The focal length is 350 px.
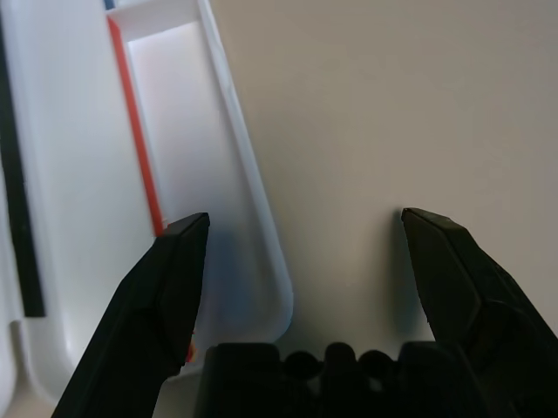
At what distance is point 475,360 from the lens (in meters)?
0.079

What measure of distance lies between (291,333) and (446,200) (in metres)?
0.072

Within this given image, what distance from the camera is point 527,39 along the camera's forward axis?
13.4cm

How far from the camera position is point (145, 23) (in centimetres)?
14.4

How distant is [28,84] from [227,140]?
0.085 m

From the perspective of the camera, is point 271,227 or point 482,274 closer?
point 482,274

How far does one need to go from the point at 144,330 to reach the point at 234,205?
6.3 cm

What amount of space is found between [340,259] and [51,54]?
0.143 metres

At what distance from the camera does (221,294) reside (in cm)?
12.5

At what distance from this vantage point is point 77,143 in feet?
0.439

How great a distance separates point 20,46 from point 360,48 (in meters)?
0.139

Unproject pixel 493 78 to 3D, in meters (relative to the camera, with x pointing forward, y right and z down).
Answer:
(0.130, 0.081, -0.050)

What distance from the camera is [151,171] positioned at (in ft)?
0.434

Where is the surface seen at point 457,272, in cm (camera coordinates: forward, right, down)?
(8.5, 4.4, 1.5)

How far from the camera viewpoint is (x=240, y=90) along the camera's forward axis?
0.135 m

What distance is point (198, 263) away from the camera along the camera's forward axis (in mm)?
109

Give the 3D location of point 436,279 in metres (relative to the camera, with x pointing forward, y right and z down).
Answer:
(0.095, 0.043, 0.019)

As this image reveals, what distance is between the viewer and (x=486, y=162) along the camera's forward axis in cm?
12.3

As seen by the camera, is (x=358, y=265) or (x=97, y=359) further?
(x=358, y=265)

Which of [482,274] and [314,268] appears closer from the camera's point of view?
[482,274]

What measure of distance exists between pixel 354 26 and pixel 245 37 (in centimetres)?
4.4
